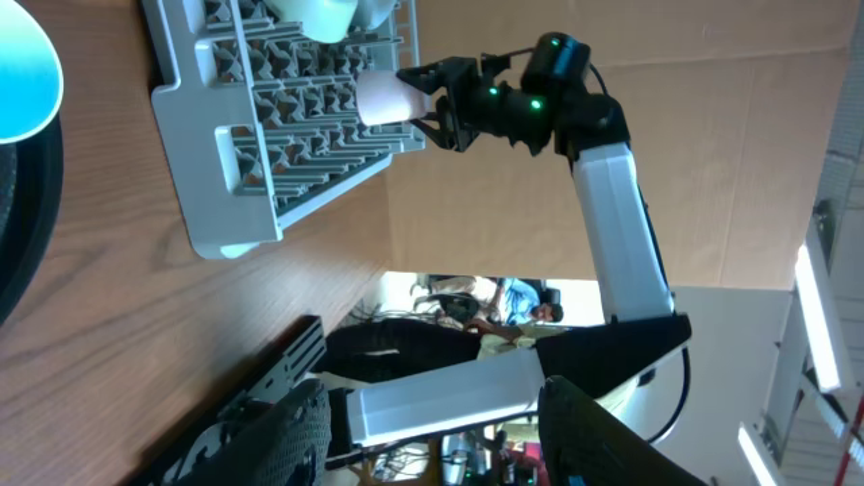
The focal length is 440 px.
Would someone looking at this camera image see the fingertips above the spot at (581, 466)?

Yes.

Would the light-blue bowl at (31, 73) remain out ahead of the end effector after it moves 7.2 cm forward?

yes

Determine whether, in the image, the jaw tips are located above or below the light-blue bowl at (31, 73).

In the image, the jaw tips are below the light-blue bowl at (31, 73).

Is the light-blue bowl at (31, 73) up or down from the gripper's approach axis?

In gripper coordinates, pointing straight at the light-blue bowl at (31, 73) requires the gripper to move up.

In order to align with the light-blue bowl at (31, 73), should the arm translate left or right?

Relative to my fingers, the light-blue bowl at (31, 73) is on my left.

